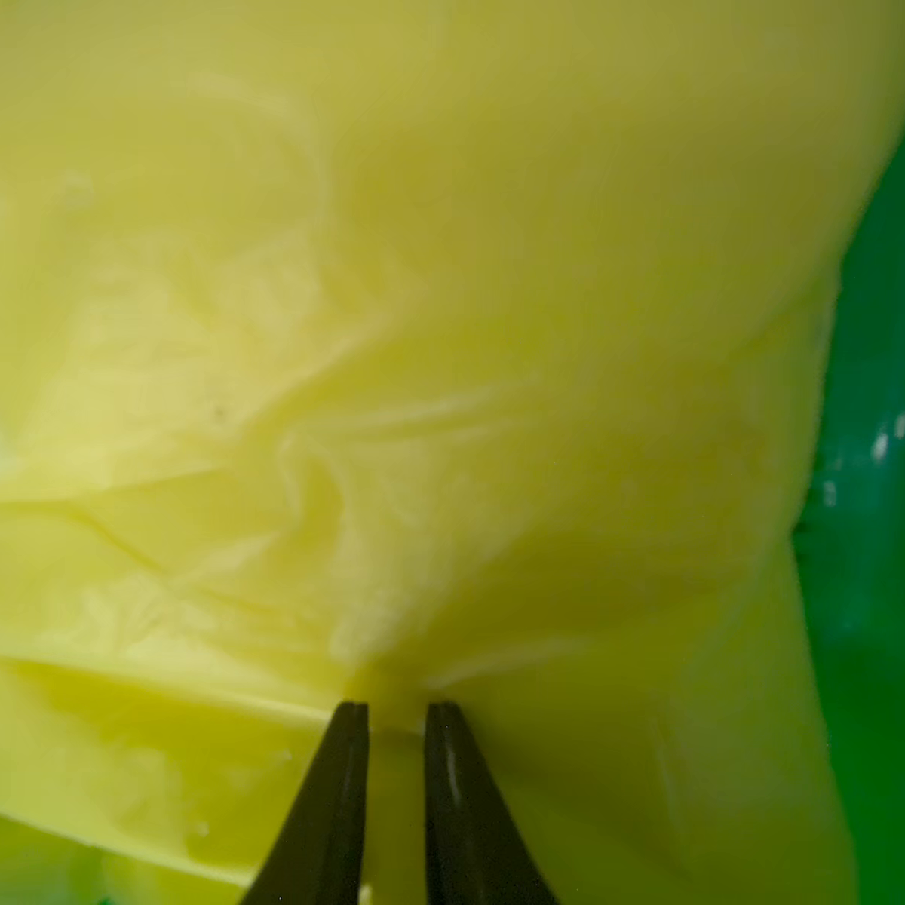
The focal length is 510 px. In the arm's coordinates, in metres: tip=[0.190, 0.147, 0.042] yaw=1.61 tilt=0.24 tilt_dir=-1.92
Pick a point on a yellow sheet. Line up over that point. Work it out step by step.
Yellow sheet: at (119, 441)
Spot straight below the gripper: (398, 739)
Offset right in the image ≈ -0.045 m
Offset up in the image ≈ 0.054 m
Image right, in the arm's axes = (cos(yaw), sin(yaw)) = (cos(1.61), sin(1.61)) = (-0.039, 0.999)
Image up, in the arm's axes = (-sin(yaw), cos(yaw)) = (-0.999, -0.039)
Move = offset right * image right + offset up * image up = -0.045 * (-0.039, 0.999) + 0.054 * (-0.999, -0.039) = (-0.052, -0.047) m
Goal = tip + move = (0.190, 0.147) + (-0.052, -0.047) = (0.138, 0.100) m
Distance to move = sqrt((-0.052)^2 + (-0.047)^2) = 0.070 m
Lined up already (within 0.02 m)? 0.070 >= 0.02, so no
